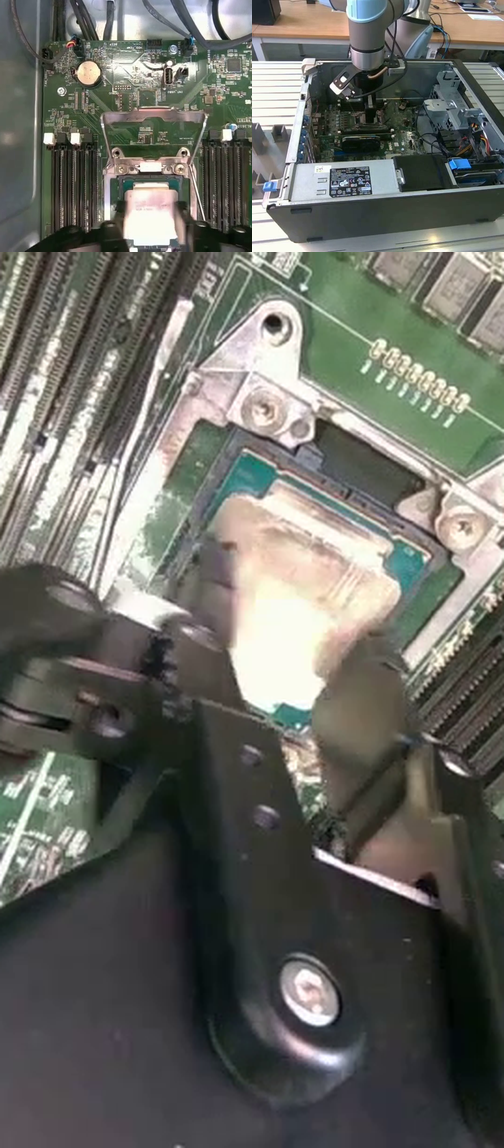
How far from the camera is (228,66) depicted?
6.74 inches

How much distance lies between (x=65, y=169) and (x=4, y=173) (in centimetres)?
4.8

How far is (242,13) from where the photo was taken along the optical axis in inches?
7.33

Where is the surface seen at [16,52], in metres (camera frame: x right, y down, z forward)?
(-0.075, -0.051, 0.148)

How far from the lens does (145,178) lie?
0.166 metres

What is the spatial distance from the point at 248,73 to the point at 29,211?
209 millimetres

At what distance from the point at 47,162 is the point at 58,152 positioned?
0.013 m

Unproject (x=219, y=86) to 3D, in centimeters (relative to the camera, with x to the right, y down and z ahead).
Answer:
(7.9, -3.3, 17.1)

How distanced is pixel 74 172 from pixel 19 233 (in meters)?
0.055

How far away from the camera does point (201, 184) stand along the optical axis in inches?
6.51

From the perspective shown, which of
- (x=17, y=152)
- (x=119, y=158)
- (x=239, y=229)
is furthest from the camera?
(x=119, y=158)

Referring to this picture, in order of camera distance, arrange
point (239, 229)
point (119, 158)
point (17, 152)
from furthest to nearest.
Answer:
point (119, 158) → point (17, 152) → point (239, 229)

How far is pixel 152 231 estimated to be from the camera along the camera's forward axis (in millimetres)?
156

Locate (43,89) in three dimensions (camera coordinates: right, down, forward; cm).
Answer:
(-6.9, -3.0, 18.1)

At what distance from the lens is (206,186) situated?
0.541 ft

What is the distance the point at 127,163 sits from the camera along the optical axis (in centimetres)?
16.9

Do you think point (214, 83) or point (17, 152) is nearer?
point (17, 152)

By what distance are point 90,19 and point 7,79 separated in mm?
99

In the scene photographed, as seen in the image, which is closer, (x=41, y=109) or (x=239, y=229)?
(x=239, y=229)

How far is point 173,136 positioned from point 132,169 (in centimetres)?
4.4

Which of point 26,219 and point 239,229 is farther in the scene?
point 26,219

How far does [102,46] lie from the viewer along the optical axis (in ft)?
0.589

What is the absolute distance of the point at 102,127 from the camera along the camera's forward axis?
0.175 metres
